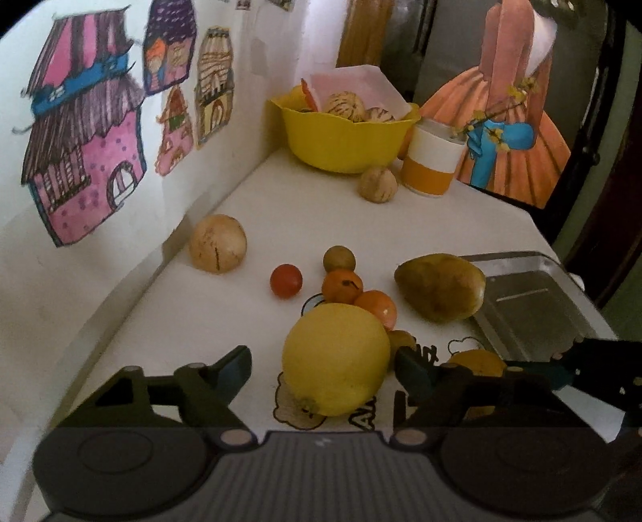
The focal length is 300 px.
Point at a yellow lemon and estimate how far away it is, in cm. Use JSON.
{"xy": [335, 359], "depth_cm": 12.3}
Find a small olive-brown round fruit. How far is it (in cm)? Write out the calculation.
Pixel: (337, 256)
Opposite edges: (323, 259), (355, 257)
Size in the image = sqrt((355 - 323)^2 + (259 - 257)^2) = 32 px
Physical size: about 2.4 cm
Depth = focal length * physical size / size in the image = 300 * 2.4 / 32 = 22.5 cm
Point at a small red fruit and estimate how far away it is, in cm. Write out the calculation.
Pixel: (286, 280)
Opposite edges: (286, 264), (286, 298)
Size in the image = 298 - 264 = 34 px
Physical size: about 2.4 cm
Depth = focal length * physical size / size in the image = 300 * 2.4 / 34 = 21.2 cm
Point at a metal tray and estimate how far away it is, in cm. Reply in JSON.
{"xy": [533, 312], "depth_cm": 24.7}
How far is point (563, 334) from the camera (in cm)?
22.9
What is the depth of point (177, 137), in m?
0.164
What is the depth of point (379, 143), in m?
0.344
